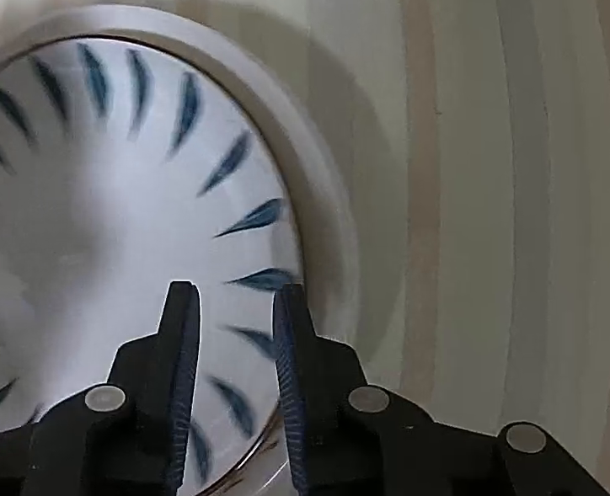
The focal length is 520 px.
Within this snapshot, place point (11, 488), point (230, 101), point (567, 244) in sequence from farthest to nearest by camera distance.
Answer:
point (567, 244) → point (230, 101) → point (11, 488)

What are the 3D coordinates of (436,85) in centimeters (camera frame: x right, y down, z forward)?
(5.1, -6.0, 18.7)

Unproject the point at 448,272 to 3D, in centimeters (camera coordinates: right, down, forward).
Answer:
(5.3, 1.0, 18.8)

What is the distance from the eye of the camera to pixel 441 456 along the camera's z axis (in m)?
0.072

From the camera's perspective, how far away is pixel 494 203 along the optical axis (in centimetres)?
18.4

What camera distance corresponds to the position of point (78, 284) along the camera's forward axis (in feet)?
0.646

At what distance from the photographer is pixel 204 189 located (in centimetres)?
17.5

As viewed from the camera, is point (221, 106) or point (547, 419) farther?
point (547, 419)

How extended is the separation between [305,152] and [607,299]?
129mm

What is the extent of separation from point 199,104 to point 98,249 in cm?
7.5

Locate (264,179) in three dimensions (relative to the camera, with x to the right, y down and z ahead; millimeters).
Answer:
(-12, -21, 159)

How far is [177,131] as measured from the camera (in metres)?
0.173

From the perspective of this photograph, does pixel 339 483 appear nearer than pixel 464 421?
Yes

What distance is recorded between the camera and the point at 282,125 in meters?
0.156

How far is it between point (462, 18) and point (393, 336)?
4.91 inches

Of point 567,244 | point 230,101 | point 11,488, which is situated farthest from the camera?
point 567,244

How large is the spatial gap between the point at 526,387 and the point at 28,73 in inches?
8.99

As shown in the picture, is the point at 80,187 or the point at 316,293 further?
the point at 80,187

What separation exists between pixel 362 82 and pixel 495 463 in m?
0.154

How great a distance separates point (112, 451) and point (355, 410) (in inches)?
1.51

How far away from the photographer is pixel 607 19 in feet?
0.564

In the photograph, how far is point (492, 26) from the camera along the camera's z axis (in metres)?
0.182

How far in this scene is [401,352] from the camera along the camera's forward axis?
191 millimetres
